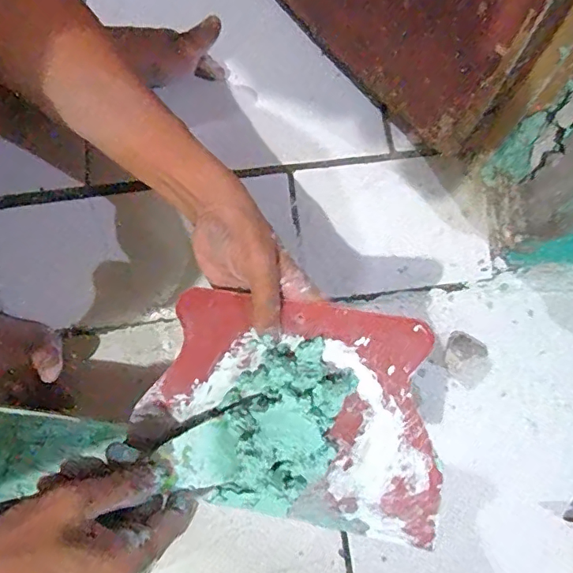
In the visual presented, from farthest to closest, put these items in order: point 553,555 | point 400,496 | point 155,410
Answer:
1. point 553,555
2. point 155,410
3. point 400,496

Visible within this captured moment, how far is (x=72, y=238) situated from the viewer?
48.6 centimetres

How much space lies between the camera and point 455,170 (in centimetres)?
48.2

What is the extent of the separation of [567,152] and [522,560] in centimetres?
34.5

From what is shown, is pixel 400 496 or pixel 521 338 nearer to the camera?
pixel 400 496

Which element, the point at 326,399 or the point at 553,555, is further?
the point at 553,555

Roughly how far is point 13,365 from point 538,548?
0.486 metres

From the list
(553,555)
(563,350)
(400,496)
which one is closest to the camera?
(400,496)

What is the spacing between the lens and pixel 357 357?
0.335 metres

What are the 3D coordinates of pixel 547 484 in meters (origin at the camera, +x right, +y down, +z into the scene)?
(0.239, 0.182, 0.455)

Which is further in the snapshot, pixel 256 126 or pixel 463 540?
pixel 256 126

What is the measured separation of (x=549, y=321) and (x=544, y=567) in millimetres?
223

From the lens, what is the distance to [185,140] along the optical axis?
34.9 cm

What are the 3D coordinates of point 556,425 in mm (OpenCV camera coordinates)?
(254, 131, 469)

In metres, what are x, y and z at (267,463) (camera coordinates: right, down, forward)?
(-0.012, 0.110, 0.310)

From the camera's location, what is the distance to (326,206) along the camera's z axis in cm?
48.6

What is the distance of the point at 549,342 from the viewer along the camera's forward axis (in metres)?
0.491

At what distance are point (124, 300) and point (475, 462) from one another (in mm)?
369

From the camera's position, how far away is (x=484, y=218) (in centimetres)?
49.3

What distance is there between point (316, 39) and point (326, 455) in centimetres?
41.7

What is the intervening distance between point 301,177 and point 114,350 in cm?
25.2

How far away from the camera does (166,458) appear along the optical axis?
0.314 metres

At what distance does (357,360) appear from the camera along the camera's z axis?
1.099 feet
